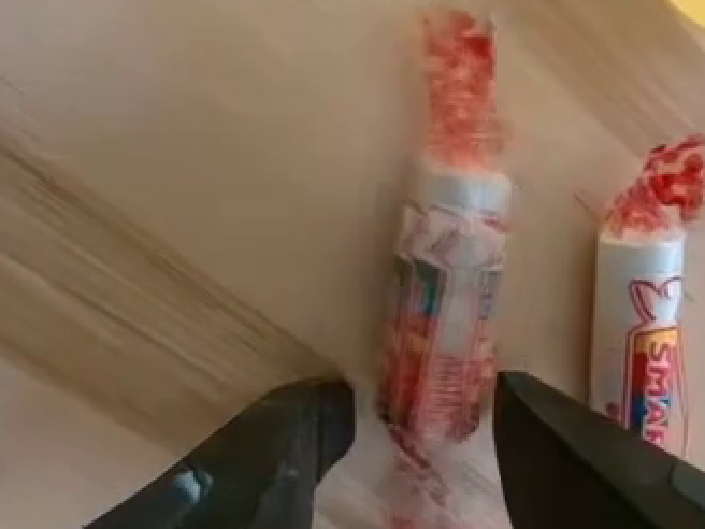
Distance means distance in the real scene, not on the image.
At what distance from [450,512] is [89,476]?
56mm

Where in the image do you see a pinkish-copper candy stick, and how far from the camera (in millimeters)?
[439, 317], 98 millimeters

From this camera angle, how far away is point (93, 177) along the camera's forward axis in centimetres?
9.3

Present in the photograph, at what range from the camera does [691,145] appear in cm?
10.2

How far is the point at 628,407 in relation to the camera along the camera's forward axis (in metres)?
0.10

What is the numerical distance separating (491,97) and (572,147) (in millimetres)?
15

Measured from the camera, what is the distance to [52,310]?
0.10 metres

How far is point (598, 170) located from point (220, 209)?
56 mm

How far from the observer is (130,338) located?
0.10 m

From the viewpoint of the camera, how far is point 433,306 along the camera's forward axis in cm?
9.8

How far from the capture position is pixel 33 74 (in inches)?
3.52

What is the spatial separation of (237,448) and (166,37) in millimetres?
53

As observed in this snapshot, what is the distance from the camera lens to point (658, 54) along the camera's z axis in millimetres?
103

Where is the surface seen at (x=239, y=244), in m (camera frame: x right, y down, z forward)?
(-0.016, -0.003, 0.098)

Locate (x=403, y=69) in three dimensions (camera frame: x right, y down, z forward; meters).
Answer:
(0.007, -0.027, 0.098)
